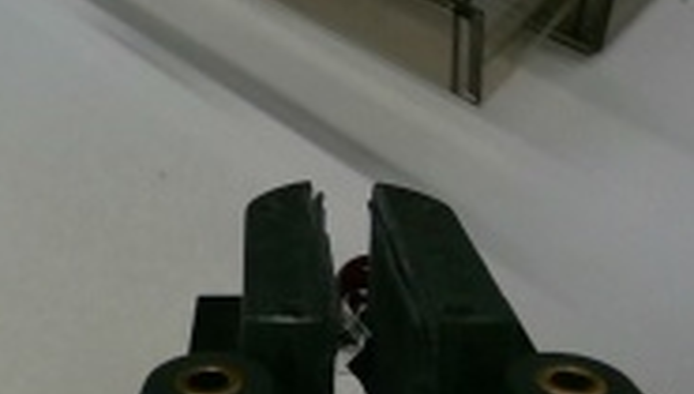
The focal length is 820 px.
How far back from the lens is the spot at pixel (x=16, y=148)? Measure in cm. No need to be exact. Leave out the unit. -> 24
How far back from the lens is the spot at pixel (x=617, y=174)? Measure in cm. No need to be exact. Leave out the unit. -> 23
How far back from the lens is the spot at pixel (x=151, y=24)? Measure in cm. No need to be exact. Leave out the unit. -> 27
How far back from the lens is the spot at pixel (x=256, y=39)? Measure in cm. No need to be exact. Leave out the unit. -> 27
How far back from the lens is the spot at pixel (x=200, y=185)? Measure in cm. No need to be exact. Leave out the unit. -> 23
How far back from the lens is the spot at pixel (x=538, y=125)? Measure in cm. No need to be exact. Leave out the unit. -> 24
